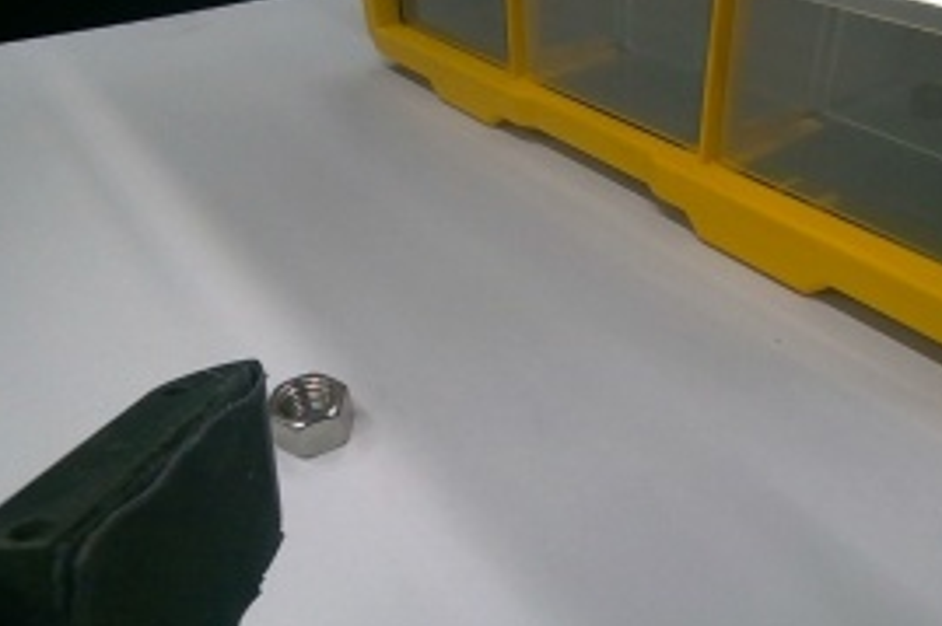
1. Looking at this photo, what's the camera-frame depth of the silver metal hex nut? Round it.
Approx. 8 inches
